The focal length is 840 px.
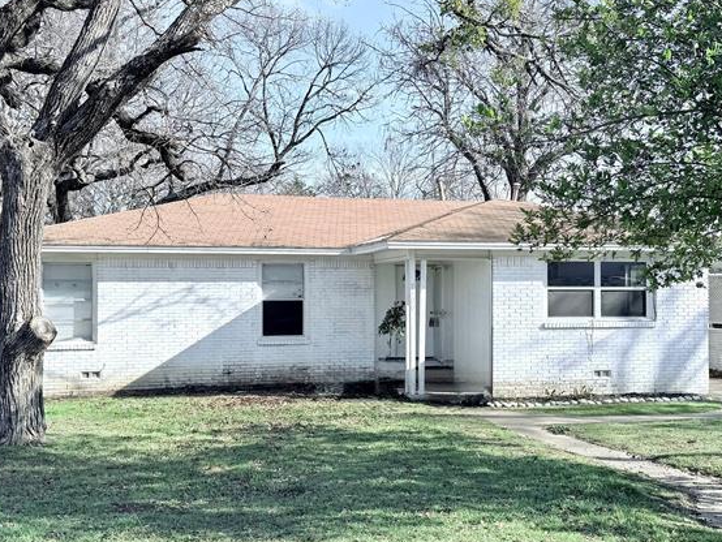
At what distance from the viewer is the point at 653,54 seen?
275 inches

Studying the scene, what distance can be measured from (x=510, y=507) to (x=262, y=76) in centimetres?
1851

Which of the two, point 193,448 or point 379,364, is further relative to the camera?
point 379,364

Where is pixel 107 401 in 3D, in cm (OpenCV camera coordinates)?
(-441, 228, 1478)

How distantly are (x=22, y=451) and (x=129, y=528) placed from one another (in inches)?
152

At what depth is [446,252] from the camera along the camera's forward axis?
14.6 meters

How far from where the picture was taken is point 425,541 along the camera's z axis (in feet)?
20.0

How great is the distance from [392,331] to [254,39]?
25.5 ft

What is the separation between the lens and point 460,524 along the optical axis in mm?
6548

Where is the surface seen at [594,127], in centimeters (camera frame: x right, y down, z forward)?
(211, -130, 754)

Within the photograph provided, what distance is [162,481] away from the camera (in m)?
8.22

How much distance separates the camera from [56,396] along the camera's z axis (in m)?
15.5

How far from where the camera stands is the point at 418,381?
1510 cm

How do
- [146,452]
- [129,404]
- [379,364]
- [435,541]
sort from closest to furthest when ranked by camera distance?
[435,541] → [146,452] → [129,404] → [379,364]

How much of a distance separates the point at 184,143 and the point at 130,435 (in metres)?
4.97

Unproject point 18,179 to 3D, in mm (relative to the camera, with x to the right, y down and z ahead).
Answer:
(-4102, -1103, 10169)

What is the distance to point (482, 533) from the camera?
6.30m

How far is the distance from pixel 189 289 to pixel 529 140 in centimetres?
970

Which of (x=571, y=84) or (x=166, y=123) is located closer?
(x=571, y=84)

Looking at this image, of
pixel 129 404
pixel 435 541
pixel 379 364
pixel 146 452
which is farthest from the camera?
pixel 379 364

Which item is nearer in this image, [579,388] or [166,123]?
[579,388]

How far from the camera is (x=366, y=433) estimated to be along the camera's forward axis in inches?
439

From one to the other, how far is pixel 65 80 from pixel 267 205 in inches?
356
